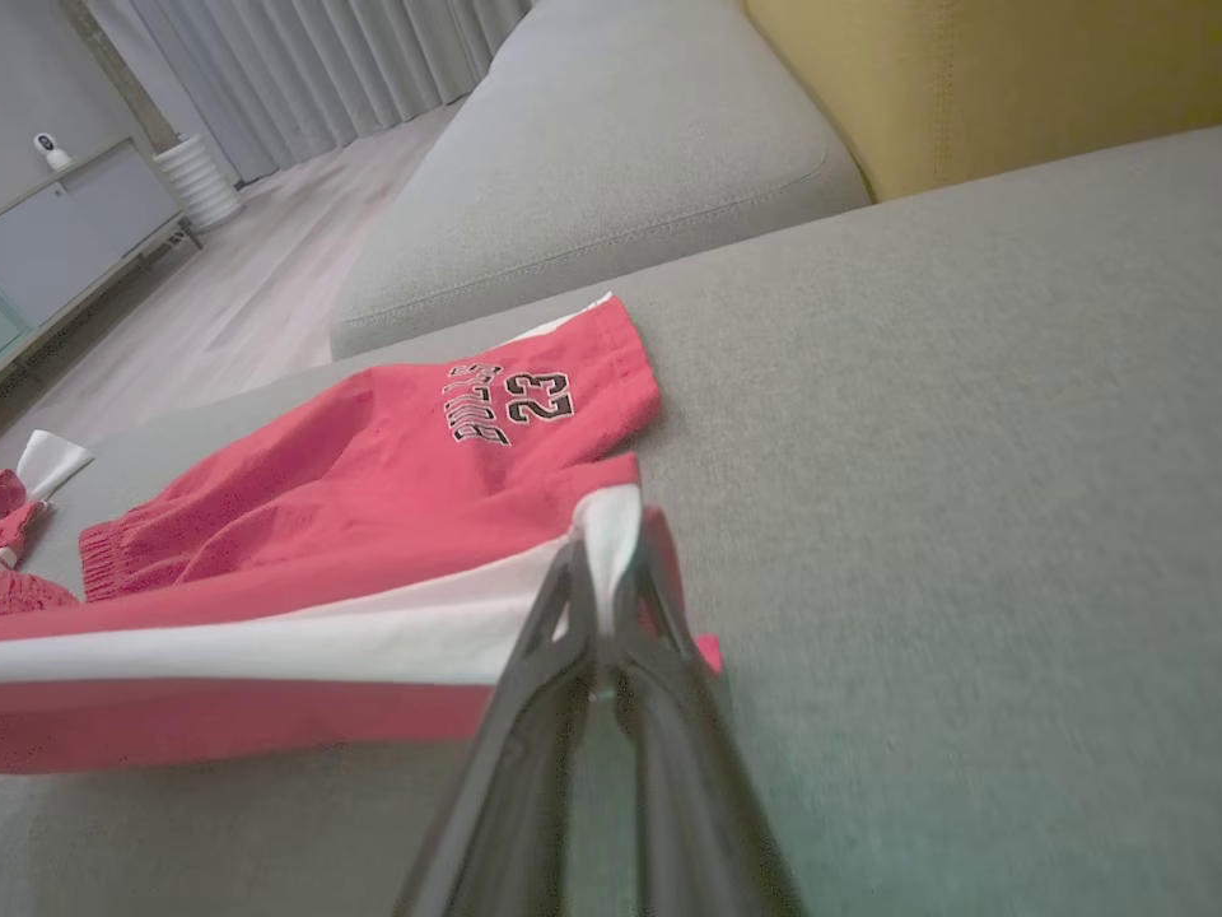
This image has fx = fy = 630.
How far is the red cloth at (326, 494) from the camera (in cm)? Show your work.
Actual span ≈ 26.7 cm
Endpoints: (82, 566), (658, 398)
Apparent span = √((658 − 82)² + (566 − 398)²) = 600 px
Distance = focal length × actual span ÷ apparent span = 630 × 26.7 ÷ 600 = 28.0 cm
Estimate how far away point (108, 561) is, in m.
0.276
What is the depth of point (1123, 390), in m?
0.213
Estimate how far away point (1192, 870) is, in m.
0.131
